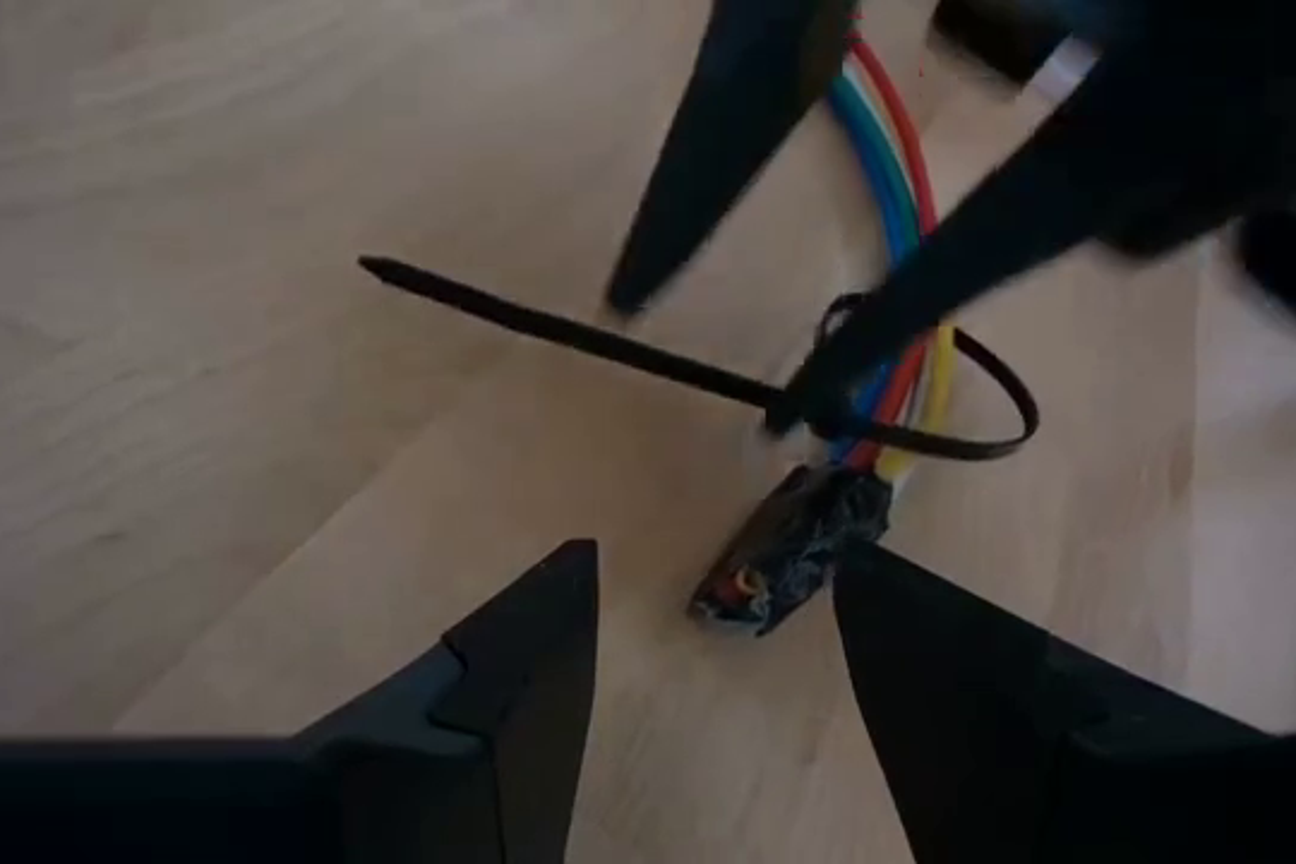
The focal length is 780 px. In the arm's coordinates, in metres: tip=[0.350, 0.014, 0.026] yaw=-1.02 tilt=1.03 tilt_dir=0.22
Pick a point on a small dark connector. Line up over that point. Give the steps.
Small dark connector: pixel (790, 550)
Spot straight below the gripper: (636, 636)
Offset right in the picture ≈ 0.021 m
Offset up in the picture ≈ 0.014 m
Picture right, in the arm's axes = (cos(yaw), sin(yaw)) = (cos(-1.02), sin(-1.02)) = (0.523, -0.852)
Picture up, in the arm's axes = (-sin(yaw), cos(yaw)) = (0.852, 0.523)
Move = offset right × picture right + offset up × picture up = 0.021 × (0.523, -0.852) + 0.014 × (0.852, 0.523) = (0.023, -0.011) m
Target = tip + move = (0.350, 0.014) + (0.023, -0.011) = (0.373, 0.003) m
Distance to move = √(0.023² + (-0.011)²) = 0.025 m
Lined up before moving (within 0.02 m)? 0.025 ≥ 0.02, so no
